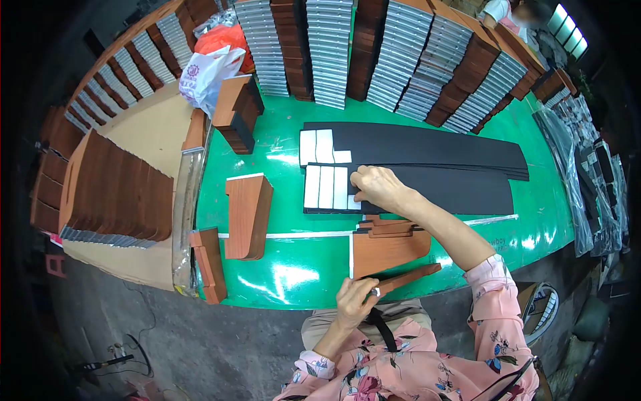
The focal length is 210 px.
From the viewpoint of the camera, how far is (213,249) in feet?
1.219

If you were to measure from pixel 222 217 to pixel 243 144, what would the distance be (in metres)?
0.169

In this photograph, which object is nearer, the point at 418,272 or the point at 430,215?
the point at 430,215

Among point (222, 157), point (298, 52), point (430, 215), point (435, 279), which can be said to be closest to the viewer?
point (430, 215)

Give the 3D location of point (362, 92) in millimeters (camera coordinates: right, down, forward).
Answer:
(83, -277, 466)

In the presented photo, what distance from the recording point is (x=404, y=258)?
345 millimetres

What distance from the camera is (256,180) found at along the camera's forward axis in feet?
1.173

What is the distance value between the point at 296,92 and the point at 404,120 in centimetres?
29.2

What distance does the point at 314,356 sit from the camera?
0.308 meters

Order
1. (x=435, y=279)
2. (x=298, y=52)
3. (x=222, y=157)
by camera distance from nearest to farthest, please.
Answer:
1. (x=298, y=52)
2. (x=435, y=279)
3. (x=222, y=157)

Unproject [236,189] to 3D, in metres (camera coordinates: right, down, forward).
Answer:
(-0.175, -0.023, 0.353)

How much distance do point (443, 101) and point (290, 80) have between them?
1.238ft

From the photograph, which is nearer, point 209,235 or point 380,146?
point 209,235

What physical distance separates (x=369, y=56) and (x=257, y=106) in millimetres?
303

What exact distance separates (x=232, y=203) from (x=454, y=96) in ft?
1.729

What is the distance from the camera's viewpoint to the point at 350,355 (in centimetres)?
36.9

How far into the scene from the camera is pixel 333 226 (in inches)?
16.19

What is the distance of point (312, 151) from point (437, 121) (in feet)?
1.127

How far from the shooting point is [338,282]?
0.387m

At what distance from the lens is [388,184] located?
0.323m

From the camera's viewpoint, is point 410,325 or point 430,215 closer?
point 430,215

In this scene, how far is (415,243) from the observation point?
0.351m

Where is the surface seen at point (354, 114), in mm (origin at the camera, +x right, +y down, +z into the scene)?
(62, -223, 489)
